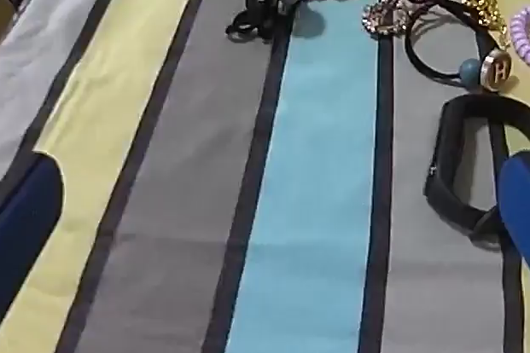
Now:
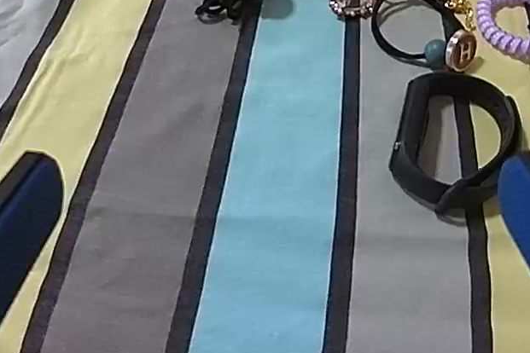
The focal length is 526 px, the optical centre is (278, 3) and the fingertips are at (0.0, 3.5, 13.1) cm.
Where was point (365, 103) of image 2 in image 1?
[399, 126]
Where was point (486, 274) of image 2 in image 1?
[519, 300]
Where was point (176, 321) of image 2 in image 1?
[206, 349]
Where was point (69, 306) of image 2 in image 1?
[97, 333]
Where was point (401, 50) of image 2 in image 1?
[435, 70]
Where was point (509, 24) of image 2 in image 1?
out of view
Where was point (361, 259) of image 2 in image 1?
[394, 287]
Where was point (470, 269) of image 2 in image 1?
[504, 296]
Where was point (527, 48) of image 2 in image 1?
out of view
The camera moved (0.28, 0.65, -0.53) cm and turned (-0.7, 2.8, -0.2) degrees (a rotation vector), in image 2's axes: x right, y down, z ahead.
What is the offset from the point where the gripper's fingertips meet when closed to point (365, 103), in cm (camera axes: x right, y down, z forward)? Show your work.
In image 1: (399, 126)
Lens distortion: too large to triangulate
Depth ≈ 23.2 cm
Right of the camera = (x - centre x) · depth / focal length = (365 - 278) · 23.2 / 526 = 3.8 cm
Down from the camera = (y - centre y) · depth / focal length = (103 - 3) · 23.2 / 526 = 4.4 cm
Offset = (right, down, depth) - fingertips = (3.8, 4.4, 23.2) - (0.0, 3.5, 13.1) = (3.8, 0.9, 10.1) cm
If I closed now, would that point be between the fingertips? no
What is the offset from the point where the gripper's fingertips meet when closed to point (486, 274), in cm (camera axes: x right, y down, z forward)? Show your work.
In image 1: (519, 300)
Lens distortion: too large to triangulate
Depth ≈ 16.8 cm
Right of the camera ≈ 7.8 cm
Down from the camera ≈ 10.2 cm
Offset = (right, down, depth) - fingertips = (7.8, 10.2, 16.8) - (0.0, 3.5, 13.1) = (7.8, 6.7, 3.7) cm
If I closed now, would that point be between the fingertips? no
